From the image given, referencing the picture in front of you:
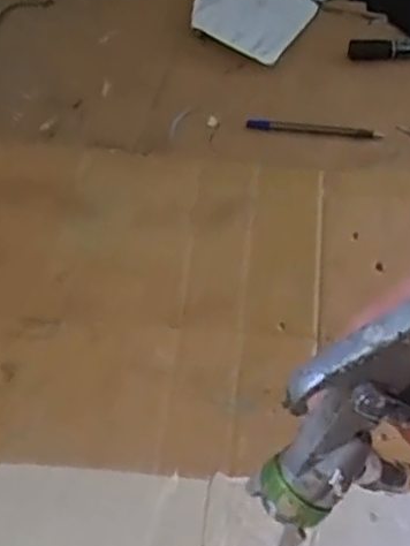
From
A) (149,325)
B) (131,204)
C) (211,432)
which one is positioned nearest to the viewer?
(211,432)

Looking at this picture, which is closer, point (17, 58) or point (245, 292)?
point (245, 292)

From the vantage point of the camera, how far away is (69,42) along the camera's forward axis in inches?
32.32

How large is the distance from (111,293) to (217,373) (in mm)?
121

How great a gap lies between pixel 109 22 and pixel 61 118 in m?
0.143

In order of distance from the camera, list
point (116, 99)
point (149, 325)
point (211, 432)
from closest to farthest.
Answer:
point (211, 432), point (149, 325), point (116, 99)

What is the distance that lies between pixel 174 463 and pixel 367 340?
1.124ft

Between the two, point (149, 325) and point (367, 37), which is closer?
point (149, 325)

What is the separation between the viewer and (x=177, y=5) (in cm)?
84.9

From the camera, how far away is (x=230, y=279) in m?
0.659

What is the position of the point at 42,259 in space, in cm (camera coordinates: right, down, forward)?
(-13.8, -1.2, 66.9)

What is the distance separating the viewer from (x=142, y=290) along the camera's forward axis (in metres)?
0.654

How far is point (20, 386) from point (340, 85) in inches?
18.03

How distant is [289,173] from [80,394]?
0.293 meters

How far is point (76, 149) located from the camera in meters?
0.738

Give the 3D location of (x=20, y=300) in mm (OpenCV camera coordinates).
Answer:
(-152, 22, 651)

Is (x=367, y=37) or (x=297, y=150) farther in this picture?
(x=367, y=37)

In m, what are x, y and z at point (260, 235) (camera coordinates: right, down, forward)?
(0.051, -0.034, 0.682)

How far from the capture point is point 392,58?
814mm

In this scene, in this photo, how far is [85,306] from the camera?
643 mm

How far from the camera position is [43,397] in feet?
1.899

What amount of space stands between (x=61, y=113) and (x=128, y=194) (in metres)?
0.128

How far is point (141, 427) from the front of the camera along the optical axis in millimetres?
582
